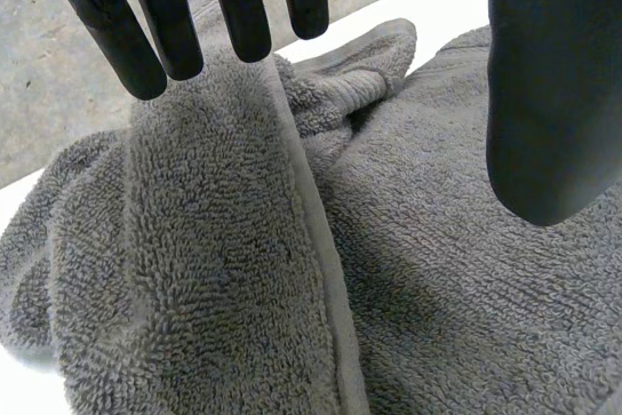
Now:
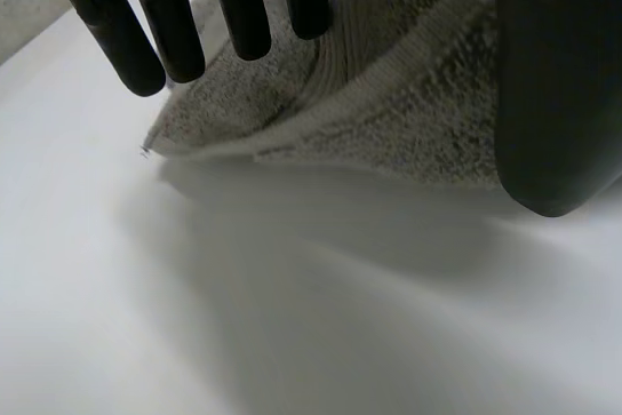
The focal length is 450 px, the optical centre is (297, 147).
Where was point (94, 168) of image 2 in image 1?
[6, 379]
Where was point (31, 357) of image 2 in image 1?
out of view
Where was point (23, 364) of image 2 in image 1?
out of view
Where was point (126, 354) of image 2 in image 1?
out of view
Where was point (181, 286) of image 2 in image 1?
out of view
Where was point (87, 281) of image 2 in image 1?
out of view
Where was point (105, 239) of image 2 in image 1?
out of view
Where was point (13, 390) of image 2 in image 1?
out of view
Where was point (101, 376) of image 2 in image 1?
out of view
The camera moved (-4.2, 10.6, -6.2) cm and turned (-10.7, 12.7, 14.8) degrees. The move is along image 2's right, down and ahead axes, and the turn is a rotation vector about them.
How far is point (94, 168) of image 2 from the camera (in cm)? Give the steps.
Same point in image 1: (6, 379)
Lens distortion: small
Without the rotation = (6, 379) rotated by (10.7, -12.7, -14.8) degrees = (-52, 391)
Parallax in y = 391 - 168 = 223 px
Pixels from centre = 391 - 147 = 244 px
Depth = (focal length * move down - pixels from centre * move ahead) / parallax = (450 * 10.6 - 244 * (-6.2)) / 223 = (4770 - (-1512.8)) / 223 = 6282.8 / 223 = 28.2 cm
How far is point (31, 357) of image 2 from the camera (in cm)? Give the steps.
Same point in image 1: out of view, so can't triangulate
Depth ≈ 19.4 cm
